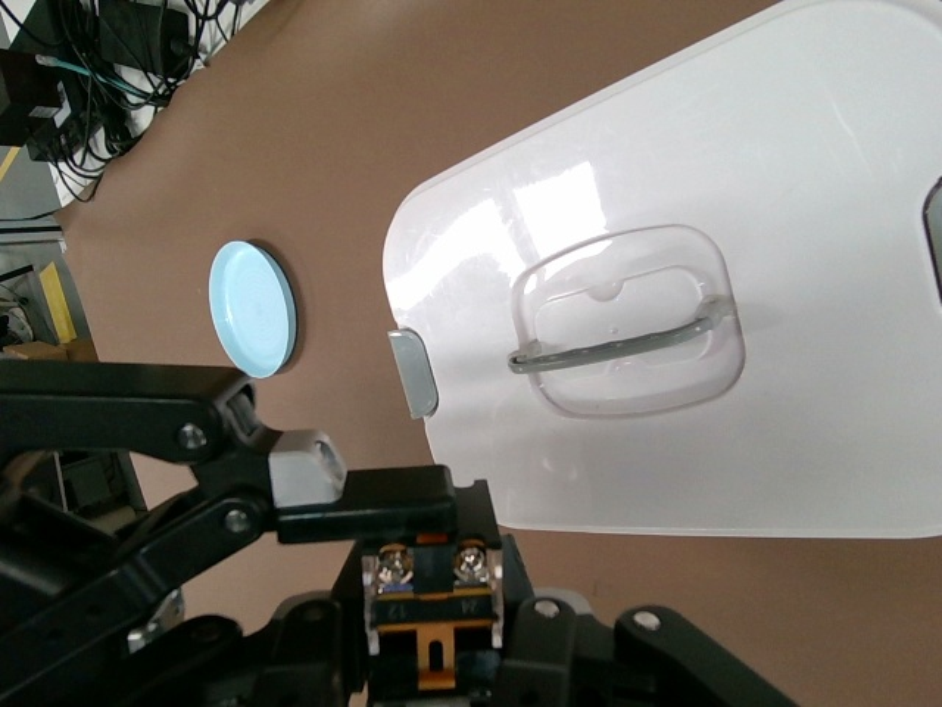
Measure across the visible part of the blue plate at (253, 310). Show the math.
True size: about 18.0 cm
Opposite edges: (236, 242), (269, 375)
Apparent size = sqrt((269 - 236)^2 + (375 - 242)^2) = 137 px
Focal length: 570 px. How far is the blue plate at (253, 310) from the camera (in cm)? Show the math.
Depth = focal length * true size / apparent size = 570 * 18.0 / 137 = 74.9 cm
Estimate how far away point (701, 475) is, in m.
0.295
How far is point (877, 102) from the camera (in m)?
0.219
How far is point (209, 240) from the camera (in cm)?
81.2
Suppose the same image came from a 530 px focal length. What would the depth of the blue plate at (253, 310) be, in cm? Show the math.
Depth = focal length * true size / apparent size = 530 * 18.0 / 137 = 69.6 cm
